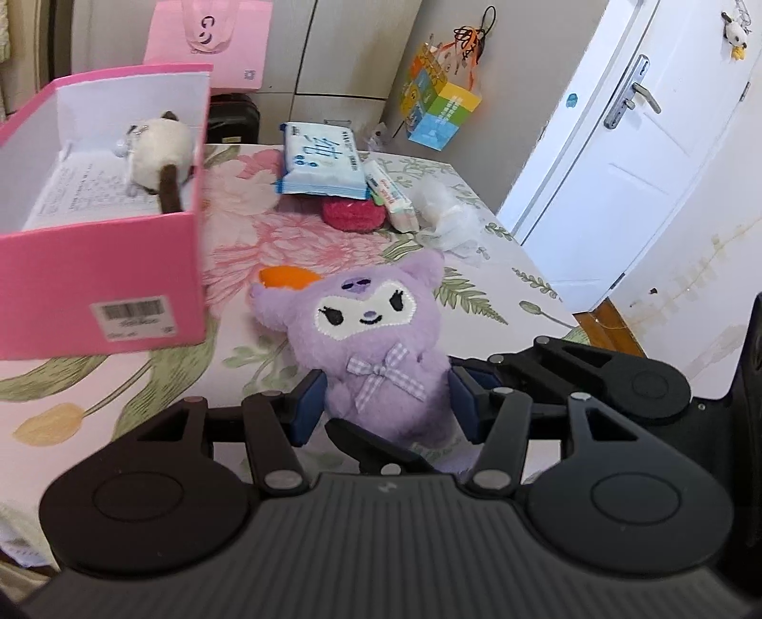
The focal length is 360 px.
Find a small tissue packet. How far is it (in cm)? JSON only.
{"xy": [396, 200], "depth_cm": 33.1}
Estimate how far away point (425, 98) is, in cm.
79.1
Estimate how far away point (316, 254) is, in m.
0.308
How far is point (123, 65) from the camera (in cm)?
59.9
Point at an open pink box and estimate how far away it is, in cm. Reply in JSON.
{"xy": [105, 281], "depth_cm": 14.2}
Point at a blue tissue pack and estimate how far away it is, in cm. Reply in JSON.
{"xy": [324, 167], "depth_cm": 31.0}
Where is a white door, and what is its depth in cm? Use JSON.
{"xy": [619, 143], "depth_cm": 71.6}
